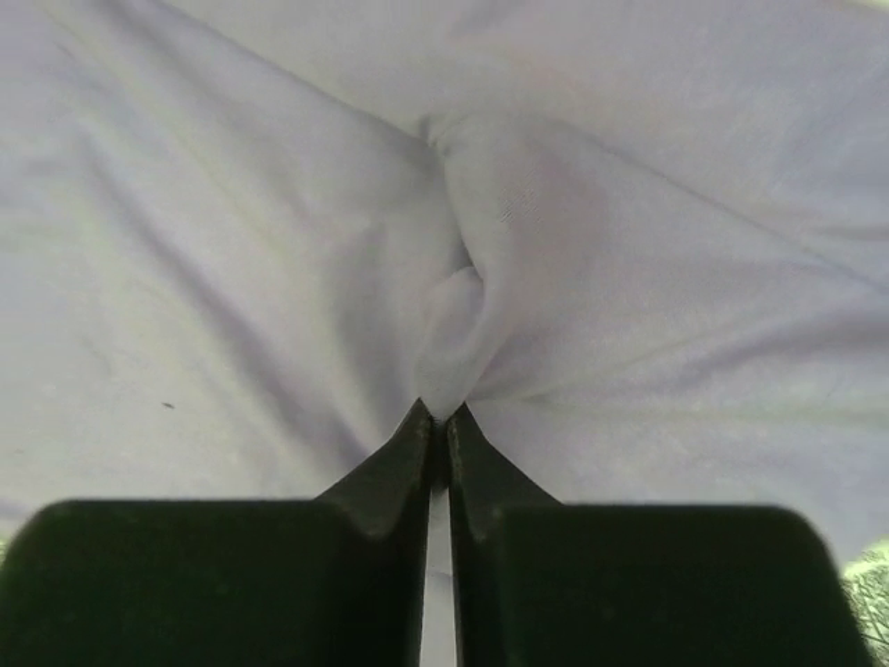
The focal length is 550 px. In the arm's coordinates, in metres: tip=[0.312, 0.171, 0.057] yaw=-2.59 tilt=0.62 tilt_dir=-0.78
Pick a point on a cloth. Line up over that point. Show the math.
Cloth: pixel (591, 221)
Going straight down, the gripper lands at: (447, 392)
Error right in the picture ≈ 0.040 m
Error up in the picture ≈ 0.048 m
Picture right, in the arm's axes = (cos(yaw), sin(yaw)) = (cos(-2.59), sin(-2.59)) = (-0.852, -0.524)
Picture up, in the arm's axes = (-sin(yaw), cos(yaw)) = (0.524, -0.852)
Move = error right × picture right + error up × picture up = 0.040 × (-0.852, -0.524) + 0.048 × (0.524, -0.852) = (-0.009, -0.062) m
New position = tip + move = (0.312, 0.171) + (-0.009, -0.062) = (0.303, 0.109) m
Length of the move = √((-0.009)² + (-0.062)²) = 0.063 m
Lined up before moving (within 0.02 m)? 0.063 ≥ 0.02, so no
